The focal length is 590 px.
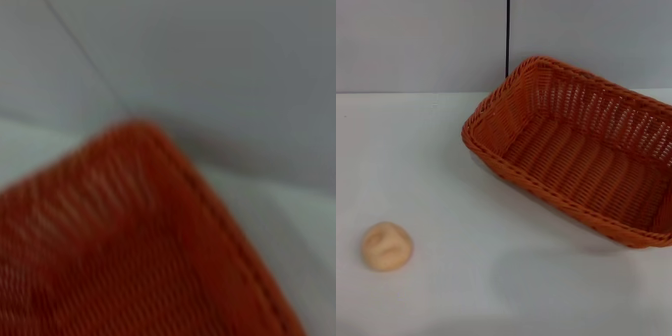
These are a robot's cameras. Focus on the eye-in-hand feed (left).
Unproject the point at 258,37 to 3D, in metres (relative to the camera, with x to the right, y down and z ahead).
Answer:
(0.052, -0.074, 0.339)

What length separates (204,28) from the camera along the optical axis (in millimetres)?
356

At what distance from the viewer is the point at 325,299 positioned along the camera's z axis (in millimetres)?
445

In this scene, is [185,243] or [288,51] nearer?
[288,51]

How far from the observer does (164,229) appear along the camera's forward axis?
52.4 cm

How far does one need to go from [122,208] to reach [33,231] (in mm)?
79

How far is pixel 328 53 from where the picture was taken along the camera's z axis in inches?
12.73

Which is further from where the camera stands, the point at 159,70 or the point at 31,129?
the point at 31,129

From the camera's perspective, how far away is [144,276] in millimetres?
506

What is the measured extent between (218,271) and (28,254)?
0.18m

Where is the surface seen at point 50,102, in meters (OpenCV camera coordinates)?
(-0.115, -0.064, 0.589)

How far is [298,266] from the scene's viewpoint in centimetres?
46.8

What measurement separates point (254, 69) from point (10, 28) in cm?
21.9

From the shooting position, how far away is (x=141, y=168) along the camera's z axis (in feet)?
1.69

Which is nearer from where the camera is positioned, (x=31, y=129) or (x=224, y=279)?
(x=224, y=279)

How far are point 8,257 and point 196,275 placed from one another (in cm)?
16.3

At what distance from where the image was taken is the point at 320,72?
1.119 feet

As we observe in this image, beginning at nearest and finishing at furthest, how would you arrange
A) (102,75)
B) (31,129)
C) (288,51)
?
1. (288,51)
2. (102,75)
3. (31,129)

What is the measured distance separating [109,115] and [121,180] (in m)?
0.07

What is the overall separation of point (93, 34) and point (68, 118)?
7.39 inches

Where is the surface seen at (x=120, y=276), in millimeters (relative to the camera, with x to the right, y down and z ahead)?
(-41, 94, 515)

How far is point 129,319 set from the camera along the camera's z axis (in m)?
0.49

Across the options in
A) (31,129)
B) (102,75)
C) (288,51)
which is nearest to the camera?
(288,51)
